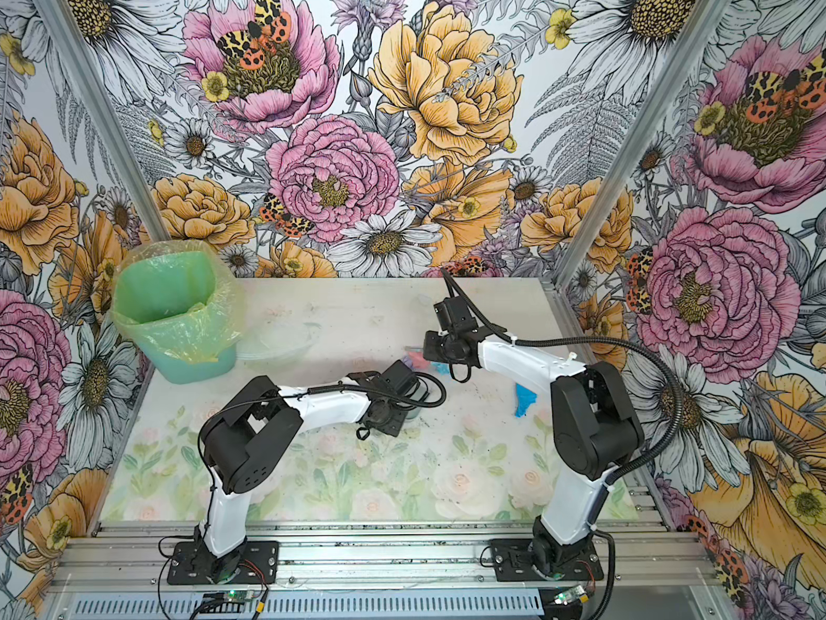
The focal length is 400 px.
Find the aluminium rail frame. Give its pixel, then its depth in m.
(328, 569), 0.749 m
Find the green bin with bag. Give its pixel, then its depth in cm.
(181, 301), 100.0 cm
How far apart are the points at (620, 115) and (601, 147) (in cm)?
7.4
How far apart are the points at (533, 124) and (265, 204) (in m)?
0.681
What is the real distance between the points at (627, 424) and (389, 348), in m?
0.617
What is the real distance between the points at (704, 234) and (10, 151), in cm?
124.4
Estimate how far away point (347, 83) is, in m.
0.845
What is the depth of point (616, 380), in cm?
52.3
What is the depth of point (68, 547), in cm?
77.8
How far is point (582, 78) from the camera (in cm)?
84.6
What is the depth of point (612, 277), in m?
1.049
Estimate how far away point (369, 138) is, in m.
0.933
